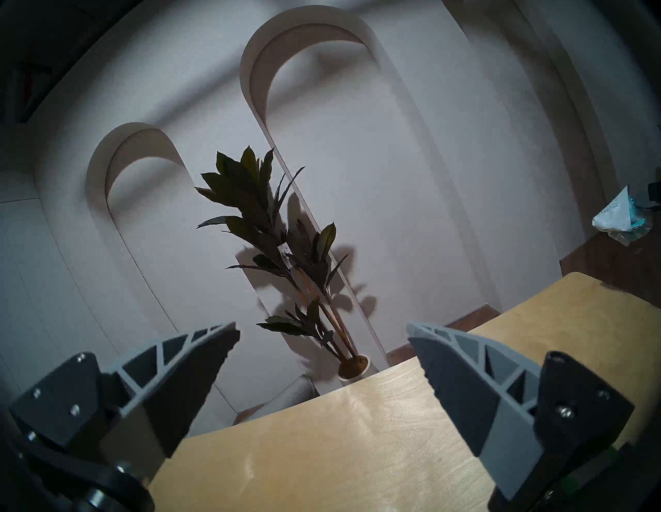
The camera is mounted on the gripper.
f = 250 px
Is the spot at (201,293) or is the spot at (499,329) the farther one from the camera?
the spot at (201,293)
Is the spot at (501,192) less than 60 cm out from the lens?
no
How far is the spot at (401,378) from me, looking through this camera?
45 cm
